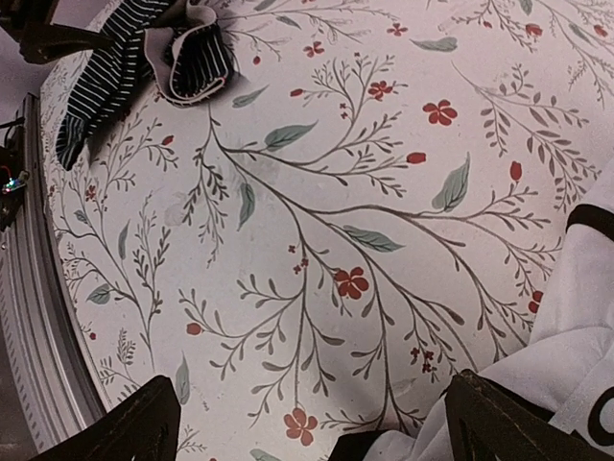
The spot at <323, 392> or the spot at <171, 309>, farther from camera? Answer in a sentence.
The spot at <171, 309> is more distant.

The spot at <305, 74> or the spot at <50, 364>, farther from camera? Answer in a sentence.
The spot at <50, 364> is more distant.

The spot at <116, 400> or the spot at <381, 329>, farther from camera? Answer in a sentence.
The spot at <116, 400> is more distant.

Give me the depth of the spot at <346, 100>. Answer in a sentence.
The depth is 17.0 cm.

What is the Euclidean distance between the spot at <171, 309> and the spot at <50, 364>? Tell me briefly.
About 17.5 cm apart.

